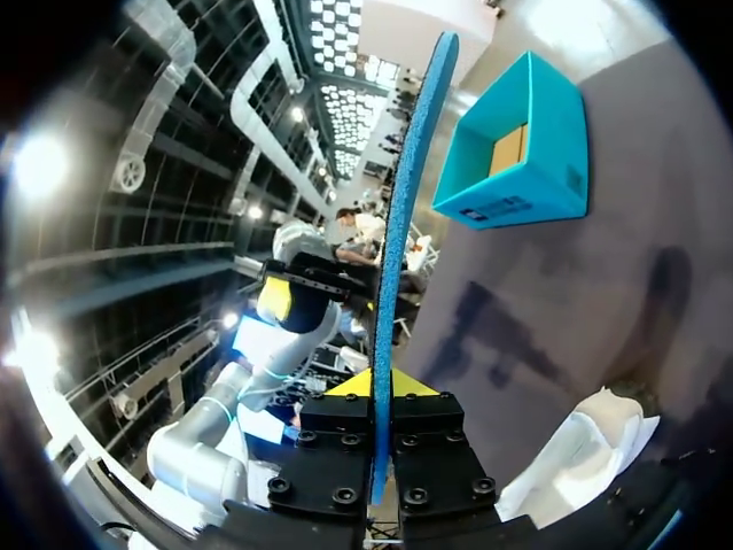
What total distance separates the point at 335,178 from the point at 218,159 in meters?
4.068

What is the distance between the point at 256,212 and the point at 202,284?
2.491 m

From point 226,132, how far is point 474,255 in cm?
605.8

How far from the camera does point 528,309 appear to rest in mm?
330

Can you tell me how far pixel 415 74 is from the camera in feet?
15.753

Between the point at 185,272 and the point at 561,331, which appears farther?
the point at 185,272

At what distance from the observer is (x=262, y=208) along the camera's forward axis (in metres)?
6.419

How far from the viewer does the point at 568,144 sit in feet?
0.736

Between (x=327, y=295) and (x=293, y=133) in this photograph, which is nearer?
(x=327, y=295)

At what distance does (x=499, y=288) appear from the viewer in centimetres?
43.0

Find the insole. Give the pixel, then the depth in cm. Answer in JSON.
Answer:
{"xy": [402, 229], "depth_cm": 7.5}

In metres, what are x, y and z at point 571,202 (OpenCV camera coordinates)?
(0.288, -0.107, 0.239)

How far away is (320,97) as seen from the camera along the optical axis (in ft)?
20.411

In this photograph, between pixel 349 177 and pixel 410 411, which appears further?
pixel 349 177

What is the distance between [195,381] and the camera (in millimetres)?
4930

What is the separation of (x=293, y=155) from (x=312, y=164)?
0.829m

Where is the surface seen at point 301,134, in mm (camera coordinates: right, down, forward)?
(-2146, -4449, 6590)

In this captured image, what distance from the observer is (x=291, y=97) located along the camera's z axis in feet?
17.756
